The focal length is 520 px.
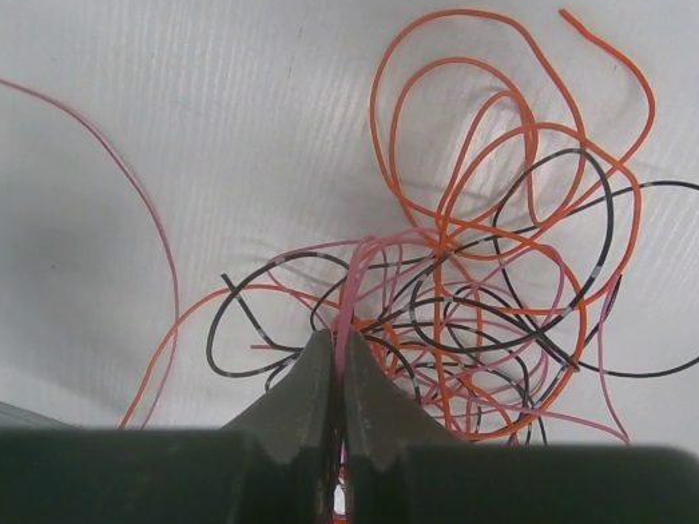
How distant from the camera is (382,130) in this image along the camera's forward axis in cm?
20.5

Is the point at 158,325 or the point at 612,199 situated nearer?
the point at 612,199

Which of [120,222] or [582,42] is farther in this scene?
[120,222]

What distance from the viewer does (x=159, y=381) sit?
0.818 feet

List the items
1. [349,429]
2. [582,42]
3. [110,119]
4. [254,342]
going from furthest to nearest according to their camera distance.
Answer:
[254,342] → [110,119] → [582,42] → [349,429]

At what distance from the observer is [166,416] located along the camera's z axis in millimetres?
255

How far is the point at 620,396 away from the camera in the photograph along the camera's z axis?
228 millimetres

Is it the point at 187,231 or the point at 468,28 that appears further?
the point at 187,231

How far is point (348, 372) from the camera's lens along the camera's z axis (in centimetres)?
11.0

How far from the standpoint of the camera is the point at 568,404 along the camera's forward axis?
232 millimetres

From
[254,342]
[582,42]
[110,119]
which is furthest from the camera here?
[254,342]

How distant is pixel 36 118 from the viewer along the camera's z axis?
0.218m

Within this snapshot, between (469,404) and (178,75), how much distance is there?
18.4cm

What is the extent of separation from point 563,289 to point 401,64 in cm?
11.1

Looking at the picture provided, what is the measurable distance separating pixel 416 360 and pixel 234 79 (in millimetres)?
135

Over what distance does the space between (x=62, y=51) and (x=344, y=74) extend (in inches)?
4.50

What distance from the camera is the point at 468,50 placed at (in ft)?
0.641

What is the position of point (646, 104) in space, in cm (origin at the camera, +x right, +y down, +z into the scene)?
(10.9, -5.8, 19.5)

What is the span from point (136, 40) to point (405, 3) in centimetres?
10.4

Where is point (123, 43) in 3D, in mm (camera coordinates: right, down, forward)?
(-89, -86, 206)

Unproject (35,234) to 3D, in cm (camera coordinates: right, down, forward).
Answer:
(-14.3, -1.2, 23.4)

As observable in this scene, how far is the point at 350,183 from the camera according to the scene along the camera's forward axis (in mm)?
212

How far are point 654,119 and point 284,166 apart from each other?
0.141 m
